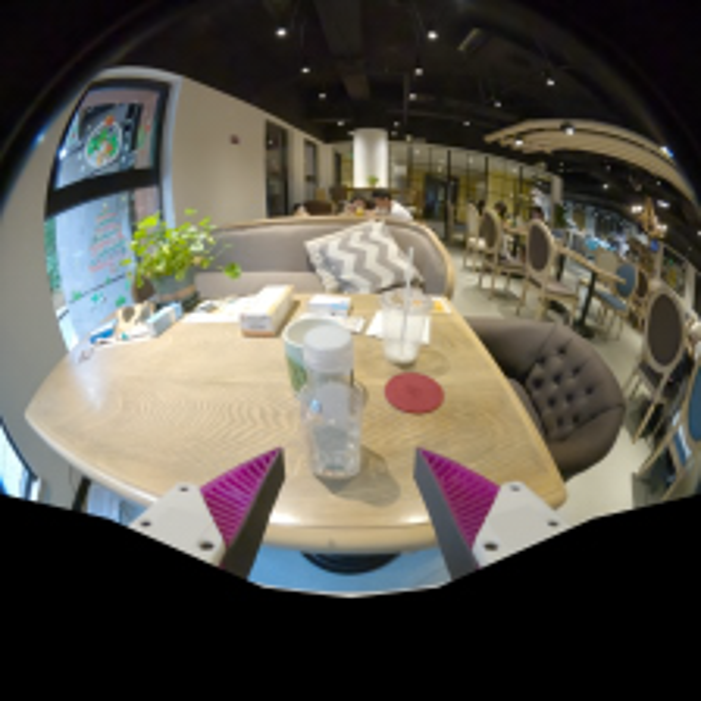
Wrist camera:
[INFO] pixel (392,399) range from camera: 39 cm
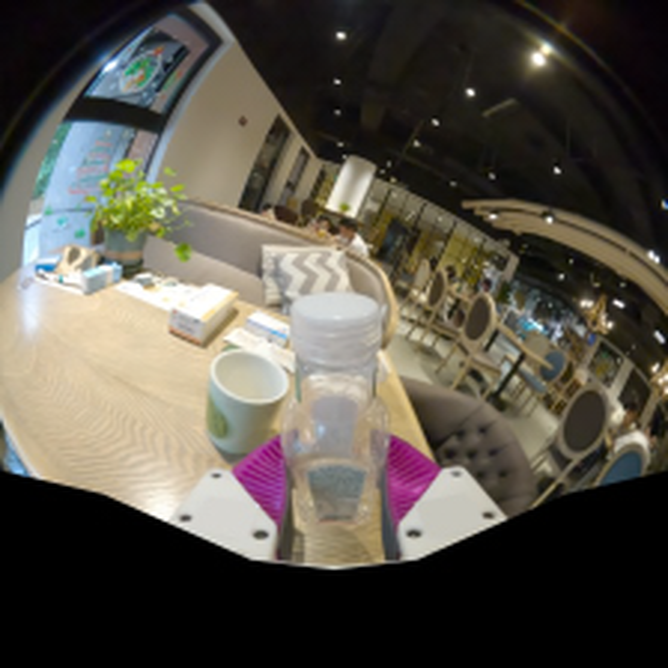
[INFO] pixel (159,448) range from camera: 22 cm
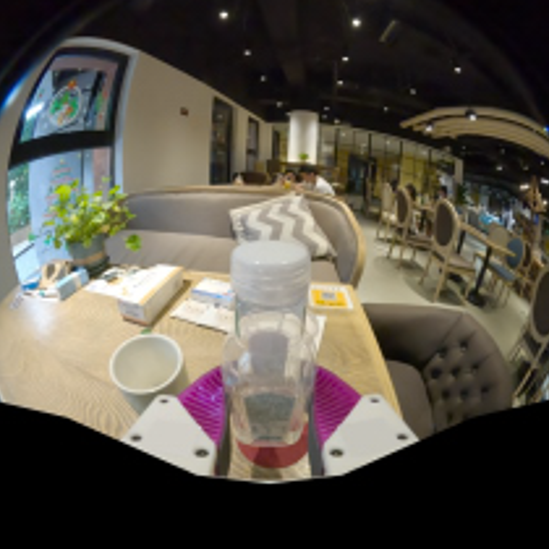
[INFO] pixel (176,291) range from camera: 48 cm
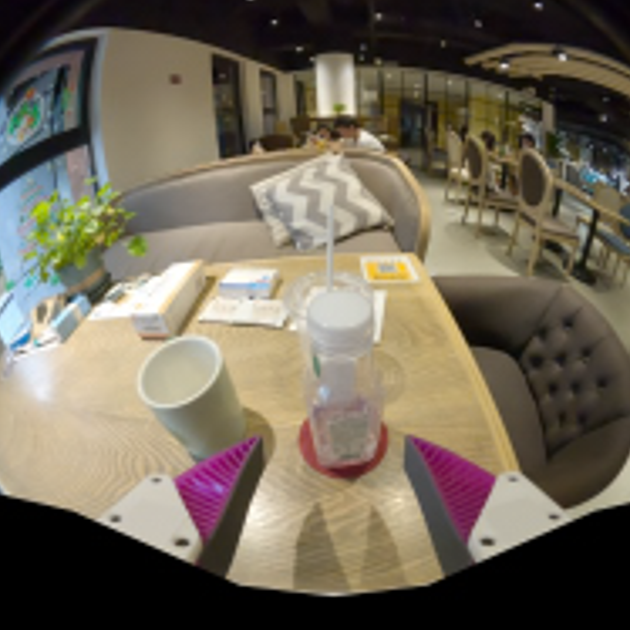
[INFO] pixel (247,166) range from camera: 133 cm
